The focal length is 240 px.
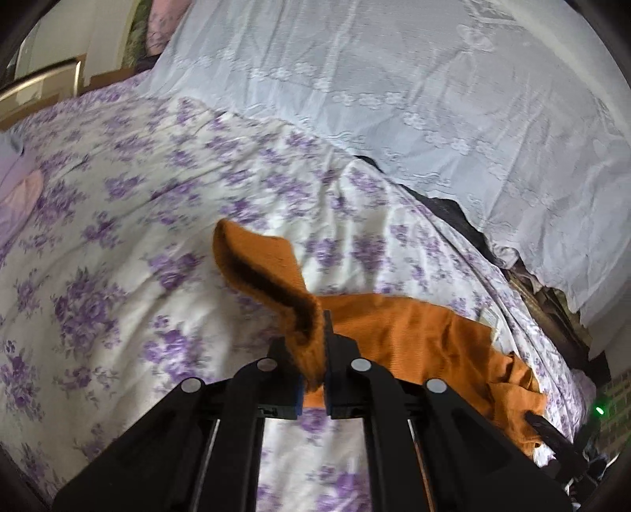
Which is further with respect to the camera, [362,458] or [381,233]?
[381,233]

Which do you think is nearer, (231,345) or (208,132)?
(231,345)

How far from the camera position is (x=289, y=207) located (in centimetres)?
30.3

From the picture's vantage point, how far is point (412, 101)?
41.4cm

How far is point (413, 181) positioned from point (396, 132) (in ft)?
0.405

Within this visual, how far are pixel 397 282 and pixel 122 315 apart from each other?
0.285 meters

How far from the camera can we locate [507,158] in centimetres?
38.9

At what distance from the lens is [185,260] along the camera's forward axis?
19.2 cm

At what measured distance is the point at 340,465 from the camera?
123 millimetres

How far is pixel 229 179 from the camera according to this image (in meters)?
0.295

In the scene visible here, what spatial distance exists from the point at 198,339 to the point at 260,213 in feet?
0.527

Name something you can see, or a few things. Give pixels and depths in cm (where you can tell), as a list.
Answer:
- pale blue lace-patterned cover (394, 79)
- orange garment (414, 335): 23.2 cm

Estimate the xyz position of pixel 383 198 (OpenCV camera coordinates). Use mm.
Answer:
(121, -104, 393)

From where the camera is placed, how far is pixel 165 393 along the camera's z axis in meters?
0.120

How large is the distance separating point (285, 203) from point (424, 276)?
0.726 feet

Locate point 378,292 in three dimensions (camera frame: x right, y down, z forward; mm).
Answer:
(71, 35, 252)

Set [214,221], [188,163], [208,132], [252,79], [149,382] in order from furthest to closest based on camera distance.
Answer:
1. [252,79]
2. [208,132]
3. [188,163]
4. [214,221]
5. [149,382]

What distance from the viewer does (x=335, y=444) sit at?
0.438ft
